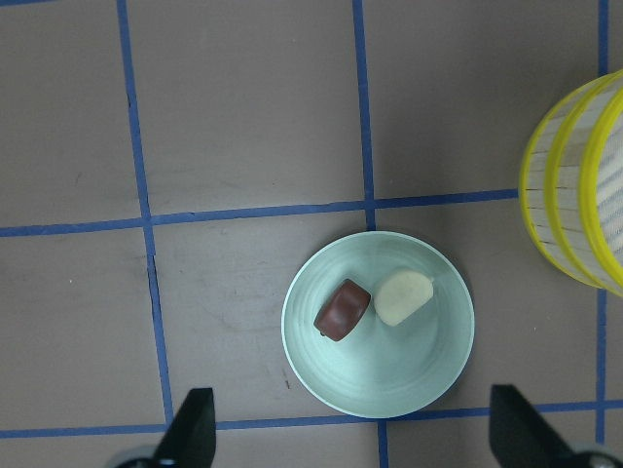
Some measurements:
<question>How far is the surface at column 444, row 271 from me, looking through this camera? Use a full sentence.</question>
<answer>From the viewpoint of this photo, the surface at column 444, row 271 is 45.9 centimetres away.</answer>
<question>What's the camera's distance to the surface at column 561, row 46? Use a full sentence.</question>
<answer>The distance between the lens and the surface at column 561, row 46 is 44.6 centimetres.</answer>
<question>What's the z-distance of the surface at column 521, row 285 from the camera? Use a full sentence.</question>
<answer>In camera coordinates, the surface at column 521, row 285 has a depth of 47.7 centimetres.</answer>
